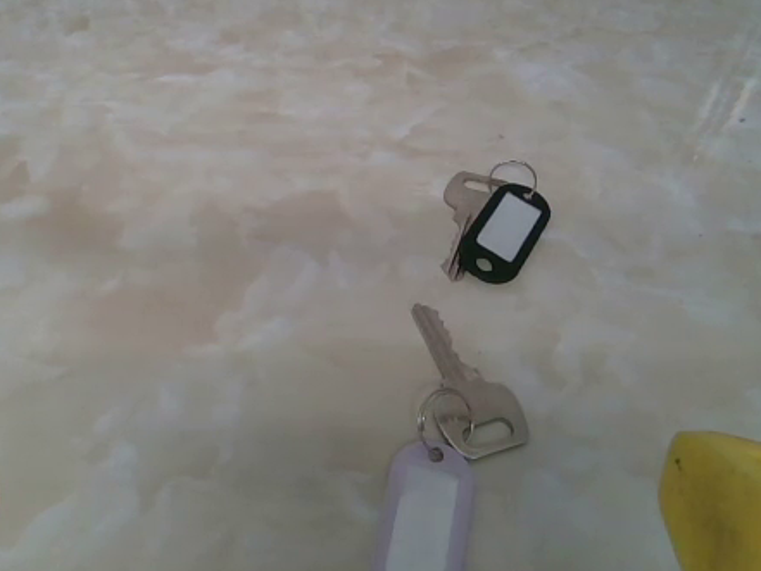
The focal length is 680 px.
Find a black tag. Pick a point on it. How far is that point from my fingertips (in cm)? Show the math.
Where the fingertips would meet: pixel (331, 467), depth ≈ 9.3 cm
Black tag: pixel (496, 245), depth ≈ 23.6 cm
Ahead = object depth − fingertip depth = 23.6 − 9.3 = 14.3 cm
Right of the fingertips ≈ 5.8 cm
Down from the fingertips ≈ -2.3 cm
Straight-line distance = √(ahead² + right² + down²) = √(14.3² + 5.8² + (-2.3)²) = 15.6 cm
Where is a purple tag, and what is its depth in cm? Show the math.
Location: (427, 504)
Opposite edges: (380, 527), (467, 539)
Size in the image = √((467 − 380)² + (539 − 527)²) = 88 px
Actual size ≈ 2.2 cm
Distance from the camera = focal length × actual size ÷ size in the image = 680 × 2.2 ÷ 88 = 17.0 cm
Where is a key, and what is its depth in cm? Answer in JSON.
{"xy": [492, 401], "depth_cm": 19.7}
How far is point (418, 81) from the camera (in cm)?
31.0
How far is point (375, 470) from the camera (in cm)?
18.3
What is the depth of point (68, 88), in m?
0.303
